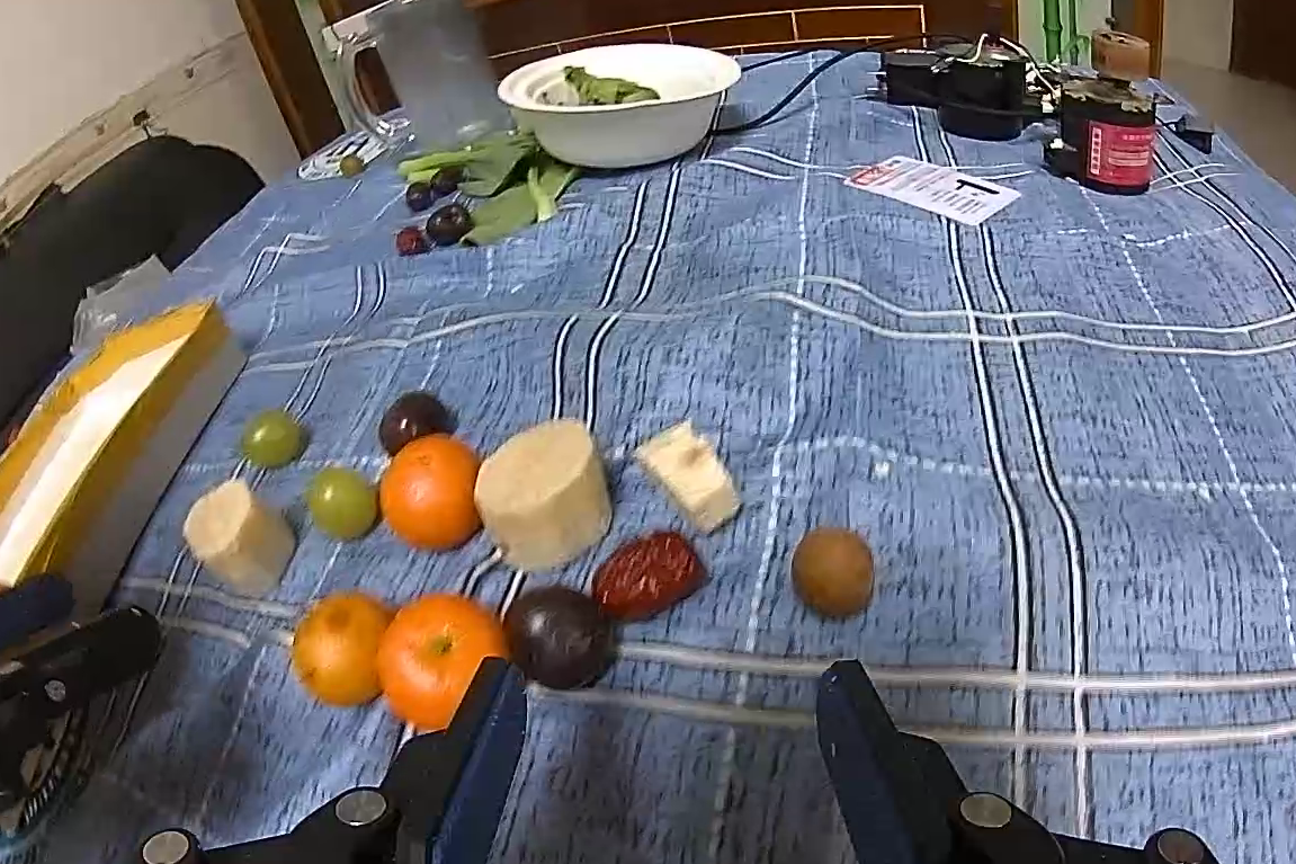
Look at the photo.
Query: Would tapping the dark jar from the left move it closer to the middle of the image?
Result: no
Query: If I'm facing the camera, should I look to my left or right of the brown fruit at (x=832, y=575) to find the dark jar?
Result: left
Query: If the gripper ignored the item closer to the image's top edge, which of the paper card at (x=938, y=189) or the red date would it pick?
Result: the red date
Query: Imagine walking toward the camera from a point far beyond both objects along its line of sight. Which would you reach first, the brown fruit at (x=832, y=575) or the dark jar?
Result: the dark jar
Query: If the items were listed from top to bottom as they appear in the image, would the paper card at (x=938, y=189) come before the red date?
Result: yes
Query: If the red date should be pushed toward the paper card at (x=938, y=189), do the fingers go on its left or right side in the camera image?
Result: left
